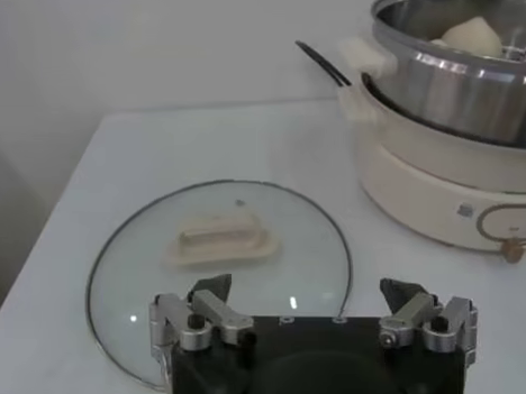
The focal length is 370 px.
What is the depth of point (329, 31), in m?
0.626
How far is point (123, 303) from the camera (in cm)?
35.7
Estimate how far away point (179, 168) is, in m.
0.532
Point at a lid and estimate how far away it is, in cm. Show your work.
Position in the image: (246, 229)
Endpoints: (89, 322), (333, 221)
Size in pixels = sqrt((333 - 89)**2 + (322 - 221)**2) = 264 px
Physical size ~ 27.6 cm
Distance = focal length * physical size / size in pixels = 370 * 27.6 / 264 = 38.7 cm
